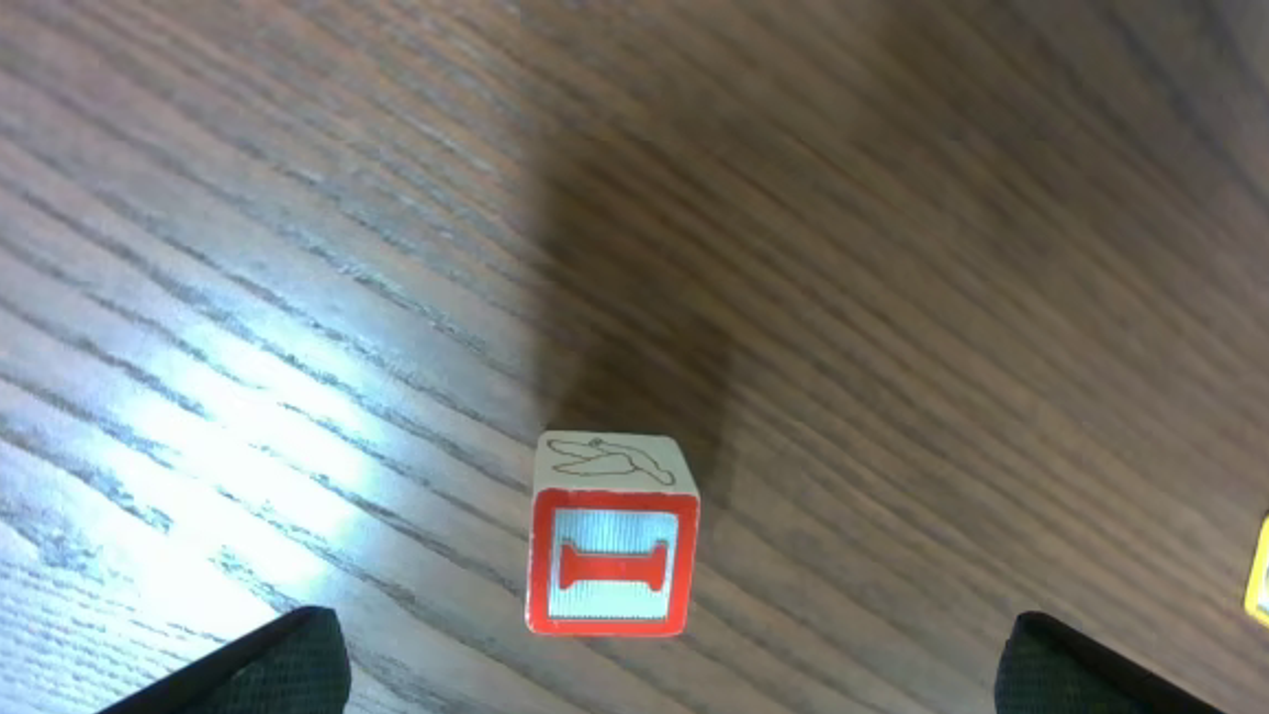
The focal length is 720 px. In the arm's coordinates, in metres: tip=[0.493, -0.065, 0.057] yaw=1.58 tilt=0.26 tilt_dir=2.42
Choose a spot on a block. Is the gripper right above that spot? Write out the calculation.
Block: at (613, 534)
Where the gripper would land: (627, 534)
Gap right in the picture: about -0.003 m
Gap up in the picture: about -0.001 m
Picture right, in the arm's axes = (cos(yaw), sin(yaw)) = (cos(1.58), sin(1.58)) = (-0.009, 1.000)
Picture up, in the arm's axes = (-sin(yaw), cos(yaw)) = (-1.000, -0.009)
Move = gap right * picture right + gap up * picture up = -0.003 * (-0.009, 1.000) + (-0.001) * (-1.000, -0.009) = (0.001, -0.003) m
Goal = tip + move = (0.493, -0.065) + (0.001, -0.003) = (0.494, -0.068) m
Distance to move = sqrt(0.001^2 + (-0.003)^2) = 0.003 m
Lined up (within 0.02 m)? 0.003 < 0.02, so yes
